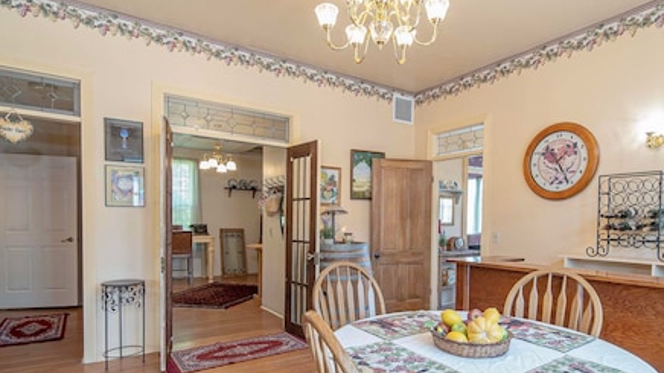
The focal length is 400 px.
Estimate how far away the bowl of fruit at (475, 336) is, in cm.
147.1
